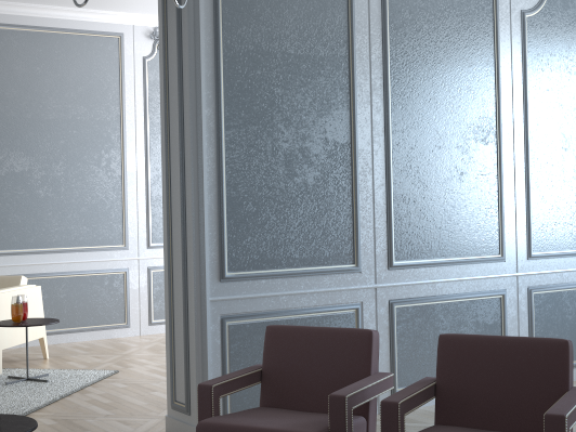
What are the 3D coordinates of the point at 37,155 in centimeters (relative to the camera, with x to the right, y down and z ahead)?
(-203, -49, 770)

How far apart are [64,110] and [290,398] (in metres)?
4.85

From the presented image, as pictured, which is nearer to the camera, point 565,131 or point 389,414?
point 389,414

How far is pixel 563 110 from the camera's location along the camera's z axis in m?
5.75

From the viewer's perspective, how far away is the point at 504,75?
18.0 ft

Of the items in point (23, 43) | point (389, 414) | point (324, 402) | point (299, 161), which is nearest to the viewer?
point (389, 414)

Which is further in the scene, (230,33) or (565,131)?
(565,131)

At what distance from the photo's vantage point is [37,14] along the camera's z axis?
25.2 feet

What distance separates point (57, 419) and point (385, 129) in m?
2.28

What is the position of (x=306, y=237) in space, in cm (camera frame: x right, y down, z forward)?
(9, 11, 473)

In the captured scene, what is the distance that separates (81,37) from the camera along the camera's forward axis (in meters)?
7.91

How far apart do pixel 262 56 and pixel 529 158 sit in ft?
6.13

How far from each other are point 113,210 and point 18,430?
5.11 m

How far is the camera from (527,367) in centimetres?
322

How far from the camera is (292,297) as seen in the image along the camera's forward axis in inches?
185

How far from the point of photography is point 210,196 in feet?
14.6

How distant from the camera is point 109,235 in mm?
8048

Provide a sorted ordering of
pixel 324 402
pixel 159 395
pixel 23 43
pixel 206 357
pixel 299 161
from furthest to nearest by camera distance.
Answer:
pixel 23 43
pixel 159 395
pixel 299 161
pixel 206 357
pixel 324 402

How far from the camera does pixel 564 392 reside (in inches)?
124

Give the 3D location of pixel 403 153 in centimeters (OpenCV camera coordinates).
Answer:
(61, -33, 507)

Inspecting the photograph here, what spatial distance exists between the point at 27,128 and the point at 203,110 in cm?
368

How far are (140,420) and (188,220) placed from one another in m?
1.19

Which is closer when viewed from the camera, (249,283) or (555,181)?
(249,283)
